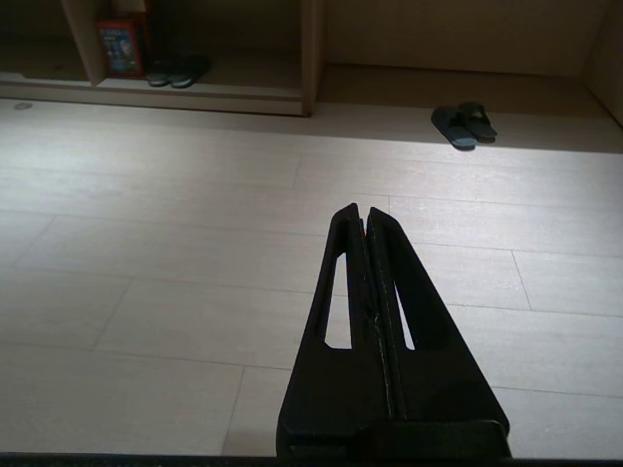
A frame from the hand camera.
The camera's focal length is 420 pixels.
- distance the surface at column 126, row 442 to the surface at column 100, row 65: 142 cm
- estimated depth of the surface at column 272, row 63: 177 cm
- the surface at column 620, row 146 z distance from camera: 142 cm
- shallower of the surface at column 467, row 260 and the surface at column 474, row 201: the surface at column 467, row 260
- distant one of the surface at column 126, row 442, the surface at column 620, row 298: the surface at column 620, row 298
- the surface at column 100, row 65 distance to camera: 161 cm
